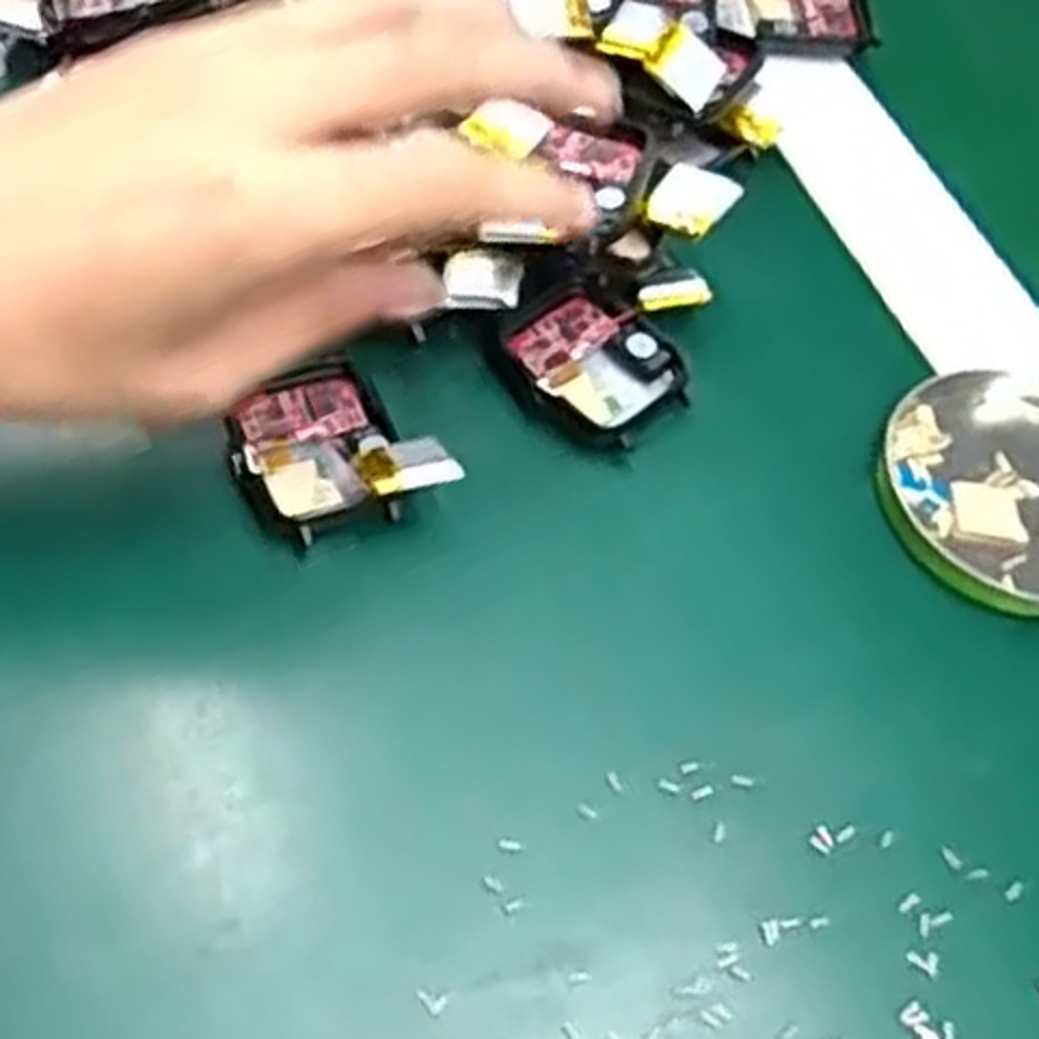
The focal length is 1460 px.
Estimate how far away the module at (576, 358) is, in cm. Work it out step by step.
Endpoints: (528, 307), (629, 445)
Real size ~ 4.3 cm
Apparent size = sqrt((629 - 528)**2 + (445 - 307)**2) = 171 px
Depth = focal length * real size / apparent size = 1460 * 4.3 / 171 = 36.7 cm
